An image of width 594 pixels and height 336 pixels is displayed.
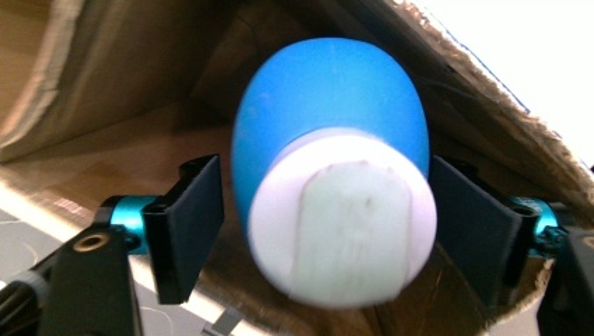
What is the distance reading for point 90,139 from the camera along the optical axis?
11.8cm

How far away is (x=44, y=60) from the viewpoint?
0.075 metres

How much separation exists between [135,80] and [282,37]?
0.129 meters

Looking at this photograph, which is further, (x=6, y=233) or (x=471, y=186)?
(x=6, y=233)

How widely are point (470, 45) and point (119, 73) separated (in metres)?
0.117

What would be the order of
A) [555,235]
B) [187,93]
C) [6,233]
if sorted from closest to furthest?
[555,235]
[187,93]
[6,233]

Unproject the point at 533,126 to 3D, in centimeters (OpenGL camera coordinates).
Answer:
(6.1, 1.1, -7.7)

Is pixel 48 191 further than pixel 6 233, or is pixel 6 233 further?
pixel 6 233

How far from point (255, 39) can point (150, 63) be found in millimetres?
112

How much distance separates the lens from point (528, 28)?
8.60 inches

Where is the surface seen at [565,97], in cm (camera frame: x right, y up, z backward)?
(20.7, 5.5, -23.3)

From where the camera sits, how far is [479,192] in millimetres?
78

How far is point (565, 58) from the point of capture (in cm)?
22.4

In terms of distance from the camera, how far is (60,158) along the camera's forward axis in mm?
101

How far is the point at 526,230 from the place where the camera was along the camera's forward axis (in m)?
0.068

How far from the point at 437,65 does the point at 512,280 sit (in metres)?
0.057

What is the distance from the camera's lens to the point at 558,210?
0.075 m
